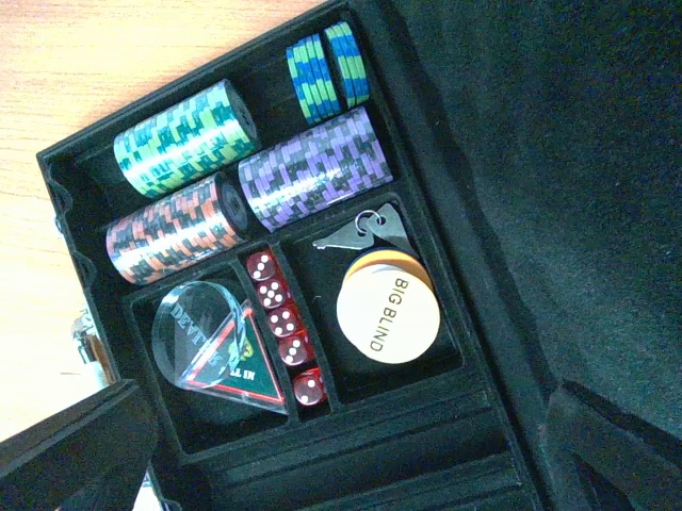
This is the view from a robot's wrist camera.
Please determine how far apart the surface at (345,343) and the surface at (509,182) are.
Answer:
Around 121mm
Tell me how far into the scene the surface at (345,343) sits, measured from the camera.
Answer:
Around 233mm
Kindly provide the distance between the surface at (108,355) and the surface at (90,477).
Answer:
Around 177mm
